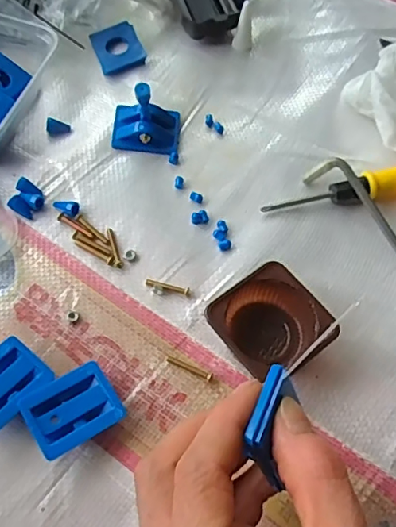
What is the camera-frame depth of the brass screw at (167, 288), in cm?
30.5
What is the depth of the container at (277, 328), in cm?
28.3
